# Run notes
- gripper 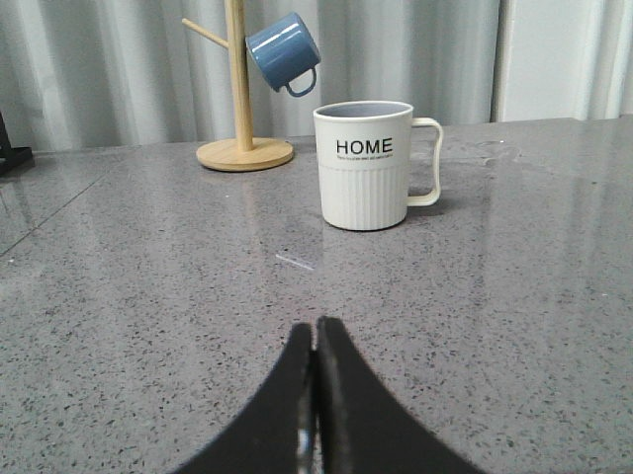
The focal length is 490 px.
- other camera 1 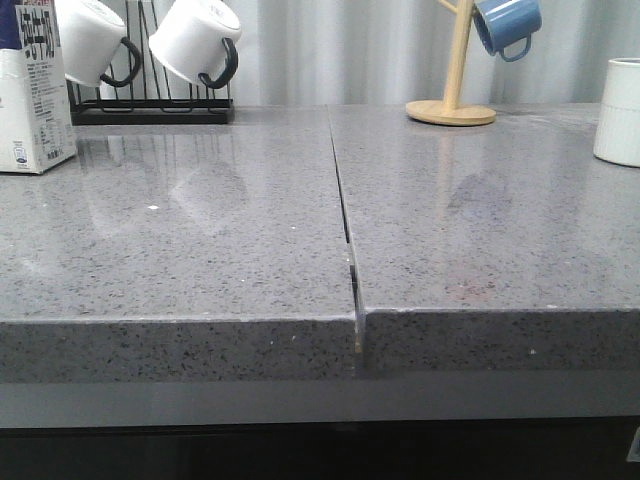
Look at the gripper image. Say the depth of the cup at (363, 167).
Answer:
I'd estimate 38.7 cm.
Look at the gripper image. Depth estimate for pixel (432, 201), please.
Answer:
I'd estimate 42.9 cm.
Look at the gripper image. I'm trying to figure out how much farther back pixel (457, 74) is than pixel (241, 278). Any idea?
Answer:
by 41.8 cm
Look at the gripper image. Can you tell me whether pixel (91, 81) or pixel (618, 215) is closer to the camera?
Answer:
Pixel (618, 215) is nearer.
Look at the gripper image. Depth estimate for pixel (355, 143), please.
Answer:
Somewhere near 38.0 cm.
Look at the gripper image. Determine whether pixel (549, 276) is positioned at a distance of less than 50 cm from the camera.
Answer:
yes
